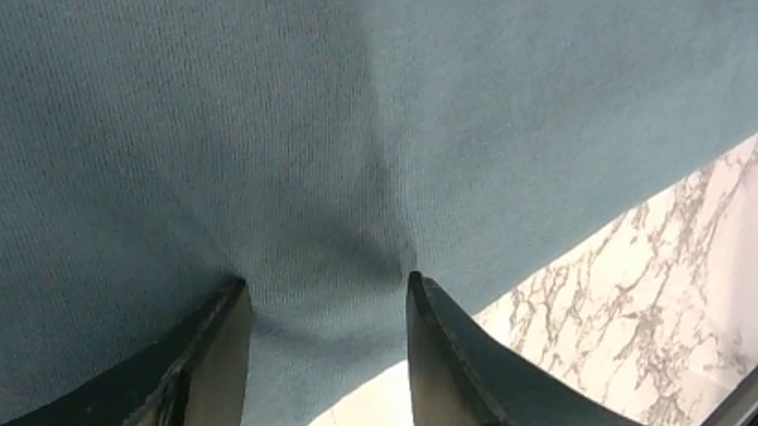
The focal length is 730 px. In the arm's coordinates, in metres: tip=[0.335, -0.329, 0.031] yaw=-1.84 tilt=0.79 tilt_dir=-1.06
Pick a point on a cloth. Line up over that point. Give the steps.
Cloth: pixel (100, 39)
Spot straight below the gripper: (296, 282)
Error right in the picture ≈ -0.036 m
Error up in the picture ≈ 0.054 m
Picture right, in the arm's axes = (cos(yaw), sin(yaw)) = (cos(-1.84), sin(-1.84)) = (-0.266, -0.964)
Picture up, in the arm's axes = (-sin(yaw), cos(yaw)) = (0.964, -0.266)
Move = error right × picture right + error up × picture up = -0.036 × (-0.266, -0.964) + 0.054 × (0.964, -0.266) = (0.062, 0.020) m
New position = tip + move = (0.335, -0.329) + (0.062, 0.020) = (0.397, -0.309) m
Length of the move = √(0.062² + 0.020²) = 0.065 m
Lined up already (within 0.02 m)? 0.065 ≥ 0.02, so no
